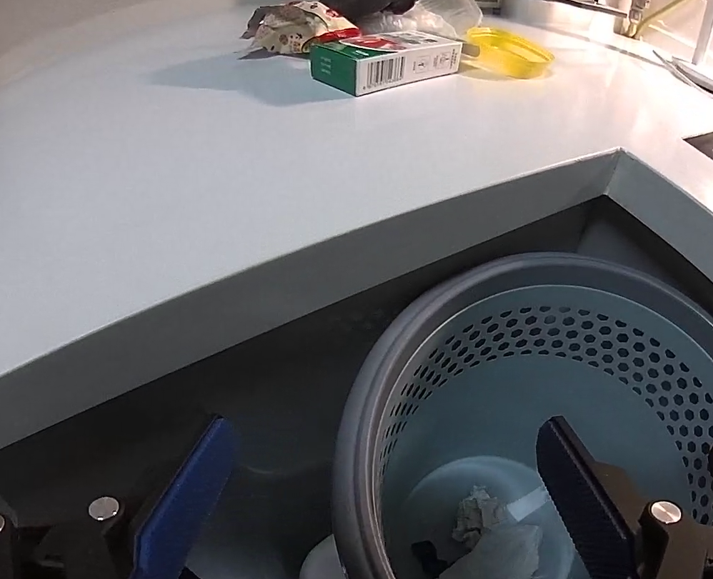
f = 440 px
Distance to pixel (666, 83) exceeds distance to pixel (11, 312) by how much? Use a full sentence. Compared with pixel (11, 312), pixel (666, 83) is farther from the lens by 25.3 cm.
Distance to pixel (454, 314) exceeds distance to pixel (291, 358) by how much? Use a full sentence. Compared with pixel (291, 358), pixel (454, 314) is farther from the lens by 3.4 cm.
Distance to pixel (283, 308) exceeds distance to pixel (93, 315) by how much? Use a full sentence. Compared with pixel (93, 315), pixel (283, 308) is farther from the lens by 3.9 cm.
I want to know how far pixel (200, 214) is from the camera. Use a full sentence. Relative to the camera, pixel (200, 214) sits at a depth of 16.9 cm.
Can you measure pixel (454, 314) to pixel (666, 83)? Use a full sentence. Pixel (454, 314) and pixel (666, 83) are 43.5 cm apart.
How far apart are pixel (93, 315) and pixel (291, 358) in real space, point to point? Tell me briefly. Straight-line distance, pixel (93, 315) to pixel (291, 358): 9.7 cm.
